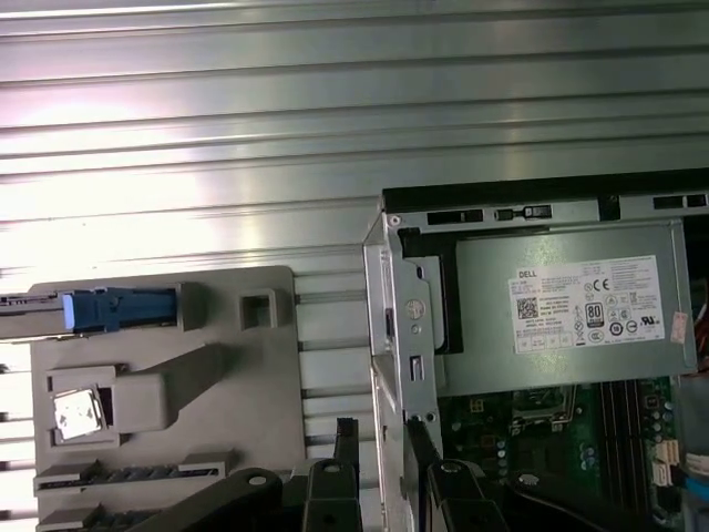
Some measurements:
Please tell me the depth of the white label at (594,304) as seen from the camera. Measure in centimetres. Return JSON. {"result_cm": 21.8}
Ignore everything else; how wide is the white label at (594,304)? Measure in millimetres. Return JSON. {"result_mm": 42}
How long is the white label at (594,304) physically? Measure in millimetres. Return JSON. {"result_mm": 77}
